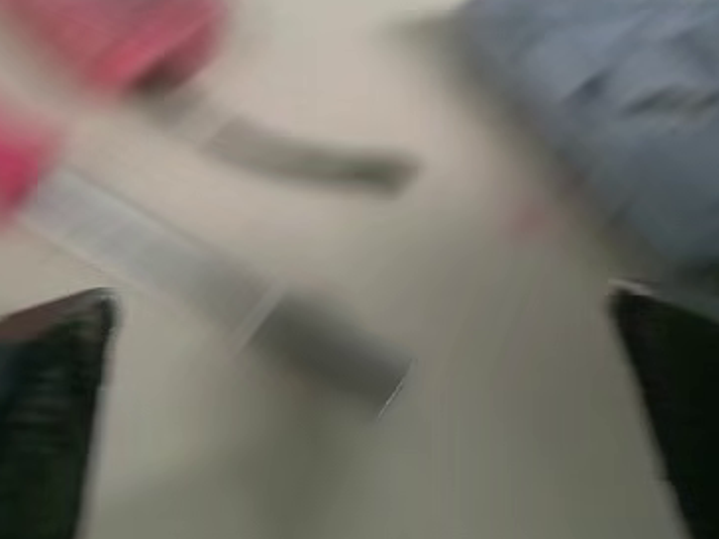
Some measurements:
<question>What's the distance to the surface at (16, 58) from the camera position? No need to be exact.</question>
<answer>173 mm</answer>
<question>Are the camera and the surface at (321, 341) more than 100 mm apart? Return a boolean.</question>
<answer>true</answer>
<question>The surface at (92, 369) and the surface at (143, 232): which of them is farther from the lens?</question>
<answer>the surface at (143, 232)</answer>
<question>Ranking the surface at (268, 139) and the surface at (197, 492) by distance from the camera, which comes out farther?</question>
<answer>the surface at (268, 139)</answer>
